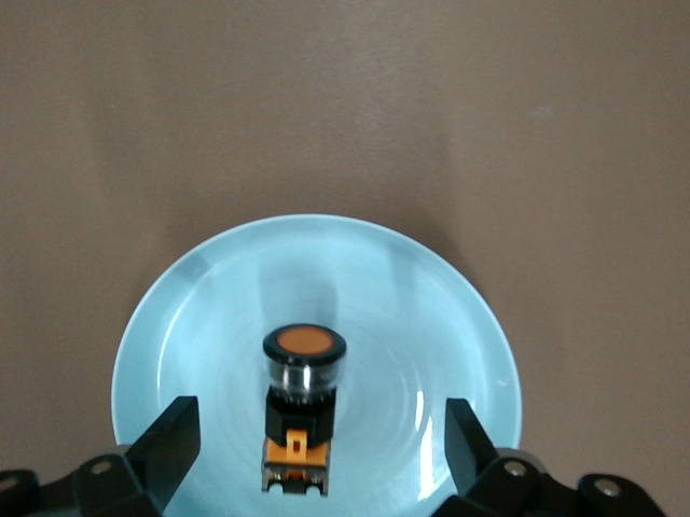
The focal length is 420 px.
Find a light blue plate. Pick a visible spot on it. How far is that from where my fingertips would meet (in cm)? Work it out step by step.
Where the fingertips would meet: pixel (322, 421), depth: about 16.4 cm
Light blue plate: pixel (427, 344), depth: about 19.7 cm
Forward = object depth - fingertip depth = 19.7 - 16.4 = 3.3 cm
Right of the fingertips: about 4.8 cm
Down from the fingertips: about -2.4 cm
Straight-line distance = sqrt(forward^2 + right^2 + down^2) = sqrt(3.3^2 + 4.8^2 + (-2.4)^2) = 6.3 cm
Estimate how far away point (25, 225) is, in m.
0.20
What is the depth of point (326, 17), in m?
0.18
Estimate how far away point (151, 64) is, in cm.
18.7
